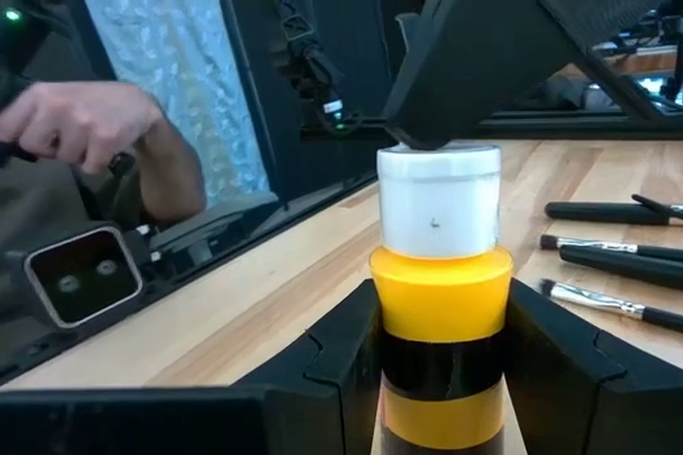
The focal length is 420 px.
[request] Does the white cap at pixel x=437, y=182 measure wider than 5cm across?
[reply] No.
